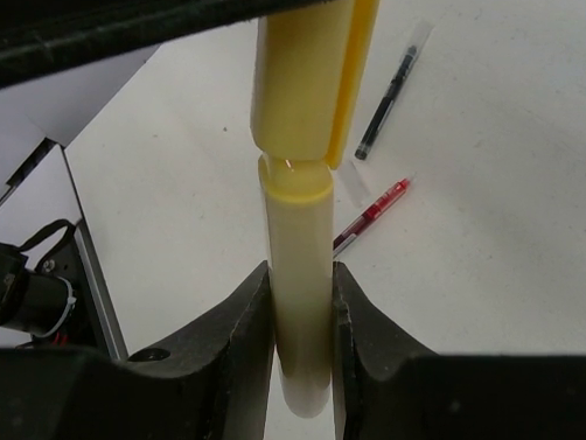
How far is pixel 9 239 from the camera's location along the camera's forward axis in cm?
67.1

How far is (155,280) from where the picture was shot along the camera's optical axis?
466 mm

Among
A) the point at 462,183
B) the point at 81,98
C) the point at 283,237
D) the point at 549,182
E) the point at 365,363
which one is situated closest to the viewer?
the point at 365,363

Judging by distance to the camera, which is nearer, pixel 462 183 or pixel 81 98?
pixel 462 183

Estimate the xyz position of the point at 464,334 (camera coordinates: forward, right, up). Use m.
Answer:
(0.284, 0.109, -0.073)

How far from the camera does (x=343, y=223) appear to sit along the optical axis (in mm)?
369

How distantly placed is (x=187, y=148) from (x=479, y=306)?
0.368 m

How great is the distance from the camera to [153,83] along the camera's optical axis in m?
0.634

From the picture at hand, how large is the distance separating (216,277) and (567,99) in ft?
1.041

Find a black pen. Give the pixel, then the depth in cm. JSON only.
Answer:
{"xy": [388, 99], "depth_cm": 38.8}

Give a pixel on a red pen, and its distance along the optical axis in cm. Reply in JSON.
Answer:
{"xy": [370, 214], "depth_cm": 35.0}

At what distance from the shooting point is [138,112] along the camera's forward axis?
2.054 feet

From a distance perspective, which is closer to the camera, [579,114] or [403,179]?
[579,114]

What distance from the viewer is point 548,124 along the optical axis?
308 mm

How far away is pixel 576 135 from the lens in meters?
0.294

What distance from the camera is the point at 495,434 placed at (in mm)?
30

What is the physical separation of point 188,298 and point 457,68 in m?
0.312

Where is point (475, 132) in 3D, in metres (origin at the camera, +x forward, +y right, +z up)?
(0.337, 0.138, 0.066)

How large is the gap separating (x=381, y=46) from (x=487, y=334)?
0.930 feet
